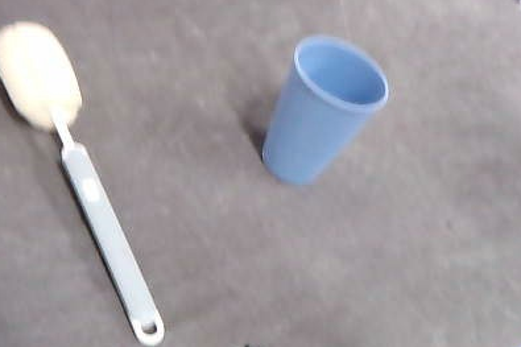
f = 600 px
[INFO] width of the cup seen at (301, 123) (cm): 7.0
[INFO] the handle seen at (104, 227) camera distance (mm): 419
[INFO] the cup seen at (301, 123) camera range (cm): 46.7
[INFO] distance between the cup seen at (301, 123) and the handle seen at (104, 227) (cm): 17.1
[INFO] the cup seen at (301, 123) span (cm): 12.1
